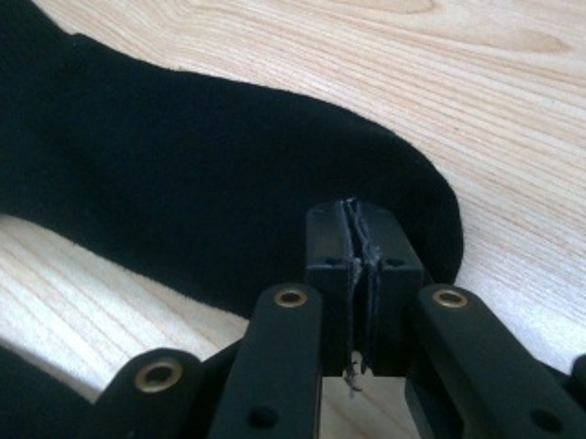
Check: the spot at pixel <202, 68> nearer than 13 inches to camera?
yes
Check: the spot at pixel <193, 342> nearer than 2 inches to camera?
no
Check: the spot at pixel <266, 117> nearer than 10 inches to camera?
yes
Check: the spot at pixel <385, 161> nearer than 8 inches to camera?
yes
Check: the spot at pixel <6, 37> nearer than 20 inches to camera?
yes
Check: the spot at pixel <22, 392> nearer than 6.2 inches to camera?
yes
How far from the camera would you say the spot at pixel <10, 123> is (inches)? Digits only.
5.5
